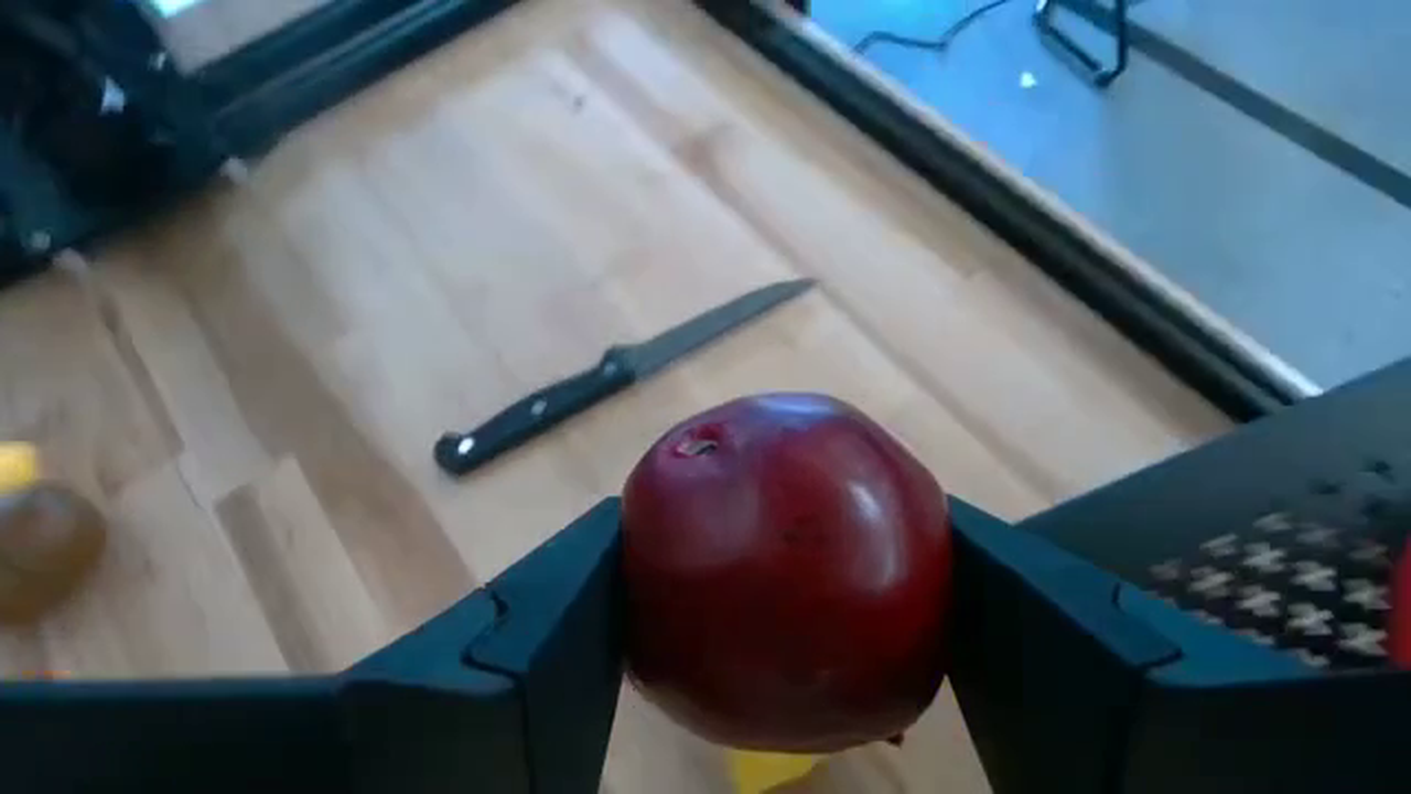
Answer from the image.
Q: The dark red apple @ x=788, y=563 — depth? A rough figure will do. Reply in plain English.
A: The depth of the dark red apple @ x=788, y=563 is 8 cm.
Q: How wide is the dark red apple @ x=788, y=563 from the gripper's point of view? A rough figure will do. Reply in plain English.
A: For the dark red apple @ x=788, y=563, the width is 4 cm.
